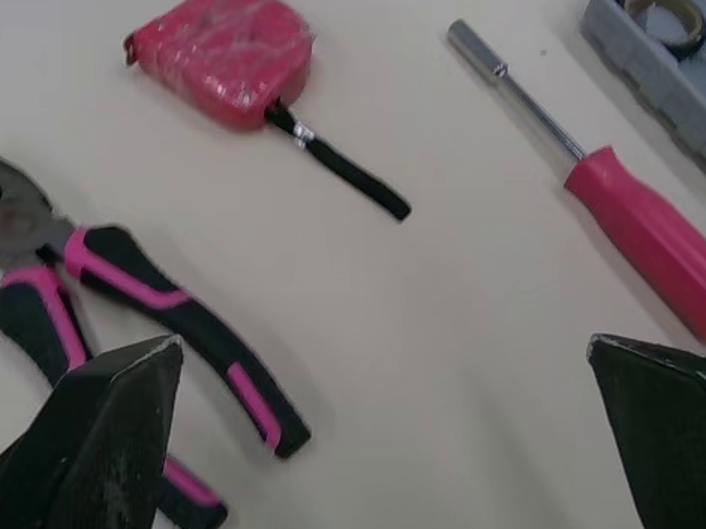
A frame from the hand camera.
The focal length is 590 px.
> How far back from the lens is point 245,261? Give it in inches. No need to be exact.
8 in.
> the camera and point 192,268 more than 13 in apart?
No.
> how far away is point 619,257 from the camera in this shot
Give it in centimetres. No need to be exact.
23 cm.
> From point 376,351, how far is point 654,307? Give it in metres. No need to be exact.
0.11 m.
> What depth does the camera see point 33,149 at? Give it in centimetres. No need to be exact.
22 cm.
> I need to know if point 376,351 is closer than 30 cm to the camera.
Yes.
